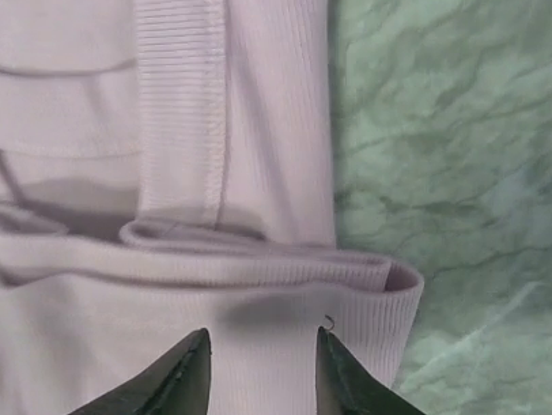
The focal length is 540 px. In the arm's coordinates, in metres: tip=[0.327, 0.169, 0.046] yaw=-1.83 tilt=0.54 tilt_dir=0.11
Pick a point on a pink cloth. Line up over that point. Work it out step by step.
Pink cloth: at (83, 176)
Going straight down, the gripper lands at: (277, 314)
Error right in the picture: about -0.067 m
Error up in the picture: about 0.039 m
Picture right, in the arm's axes = (cos(yaw), sin(yaw)) = (cos(-1.83), sin(-1.83)) = (-0.256, -0.967)
Picture up, in the arm's axes = (-sin(yaw), cos(yaw)) = (0.967, -0.256)
Move = error right * picture right + error up * picture up = -0.067 * (-0.256, -0.967) + 0.039 * (0.967, -0.256) = (0.055, 0.055) m
Goal = tip + move = (0.327, 0.169) + (0.055, 0.055) = (0.382, 0.224) m
Distance to move = sqrt(0.055^2 + 0.055^2) = 0.078 m
Lined up before moving (within 0.02 m)? 0.078 >= 0.02, so no
